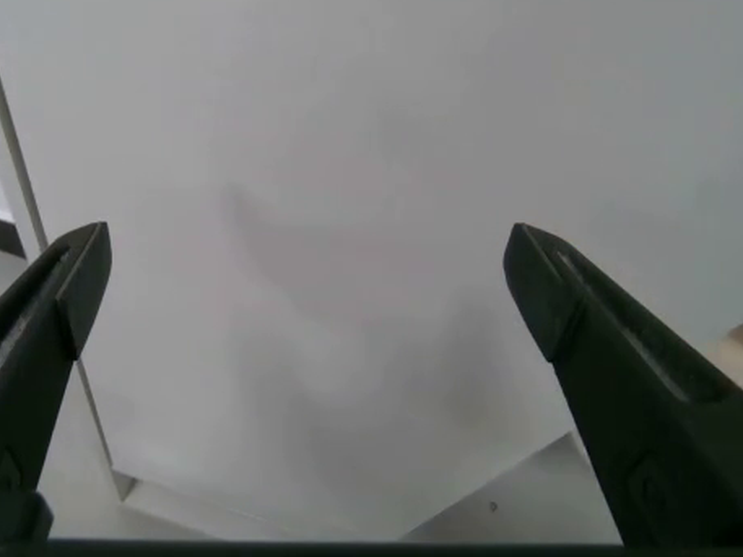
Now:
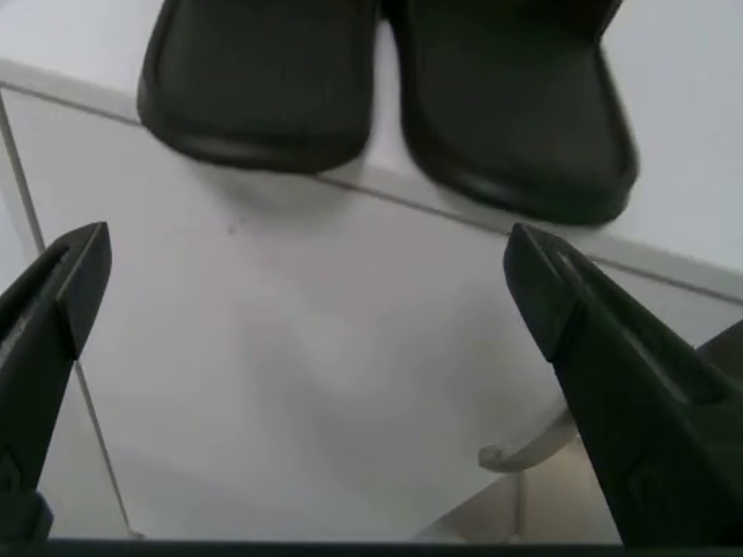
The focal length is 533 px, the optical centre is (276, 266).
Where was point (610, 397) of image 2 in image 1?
on the gripper
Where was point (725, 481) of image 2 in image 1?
on the gripper
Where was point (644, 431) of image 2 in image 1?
on the gripper
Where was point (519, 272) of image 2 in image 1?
on the gripper
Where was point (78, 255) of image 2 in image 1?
on the gripper
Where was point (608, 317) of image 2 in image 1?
on the gripper
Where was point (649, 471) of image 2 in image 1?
on the gripper
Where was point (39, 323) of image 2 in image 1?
on the gripper
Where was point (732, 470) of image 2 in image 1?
on the gripper
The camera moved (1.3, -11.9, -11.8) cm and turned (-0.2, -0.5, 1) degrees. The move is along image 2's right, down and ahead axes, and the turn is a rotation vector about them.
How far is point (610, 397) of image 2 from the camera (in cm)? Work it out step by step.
In image 1: it moves with the camera, so can't triangulate
Depth by eye ≈ 8.8 cm
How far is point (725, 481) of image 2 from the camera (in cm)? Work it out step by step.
In image 1: it moves with the camera, so can't triangulate
Depth by eye ≈ 6.5 cm
